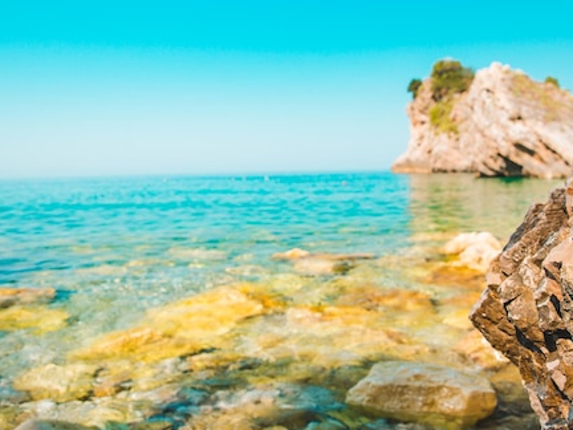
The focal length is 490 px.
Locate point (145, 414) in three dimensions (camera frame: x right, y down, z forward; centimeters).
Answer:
(-193, 275, 688)

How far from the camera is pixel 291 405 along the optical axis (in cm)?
686

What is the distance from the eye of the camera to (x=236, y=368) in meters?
8.41

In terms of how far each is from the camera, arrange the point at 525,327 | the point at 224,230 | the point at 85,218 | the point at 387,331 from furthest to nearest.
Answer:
the point at 85,218, the point at 224,230, the point at 387,331, the point at 525,327

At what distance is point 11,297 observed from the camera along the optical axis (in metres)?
13.9

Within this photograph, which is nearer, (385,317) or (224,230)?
(385,317)

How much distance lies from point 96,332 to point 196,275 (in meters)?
5.56

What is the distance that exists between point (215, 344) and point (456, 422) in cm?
501

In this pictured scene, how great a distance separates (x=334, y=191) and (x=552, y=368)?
7455 cm

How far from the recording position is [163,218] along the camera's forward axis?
3945 cm

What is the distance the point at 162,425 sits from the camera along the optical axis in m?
6.52

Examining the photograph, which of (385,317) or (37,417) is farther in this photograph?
(385,317)

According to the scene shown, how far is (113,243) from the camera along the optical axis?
2527 cm

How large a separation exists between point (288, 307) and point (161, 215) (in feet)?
106

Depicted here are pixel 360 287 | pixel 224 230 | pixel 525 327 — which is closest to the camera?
pixel 525 327

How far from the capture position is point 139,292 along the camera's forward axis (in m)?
14.1

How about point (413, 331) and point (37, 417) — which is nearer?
point (37, 417)

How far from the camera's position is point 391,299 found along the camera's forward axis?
12206 millimetres

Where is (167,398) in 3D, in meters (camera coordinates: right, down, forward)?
(-1.73, 2.70, 7.31)

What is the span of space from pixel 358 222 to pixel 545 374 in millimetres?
26814

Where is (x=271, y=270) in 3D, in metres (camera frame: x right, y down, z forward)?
(-0.49, 1.85, 16.46)

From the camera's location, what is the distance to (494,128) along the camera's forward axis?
243 feet

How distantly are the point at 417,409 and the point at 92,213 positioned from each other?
150ft
